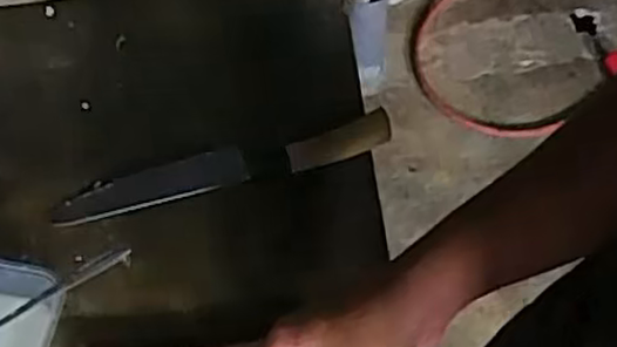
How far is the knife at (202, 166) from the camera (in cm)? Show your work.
Edge pixels: (54, 216), (391, 128)
Real size across the line of sight ~ 28.1 cm
Size in the image = sqrt((391 - 54)**2 + (216 - 128)**2) = 348 px
Focal length ~ 800 px
Distance = focal length * real size / size in the image = 800 * 28.1 / 348 = 64.6 cm
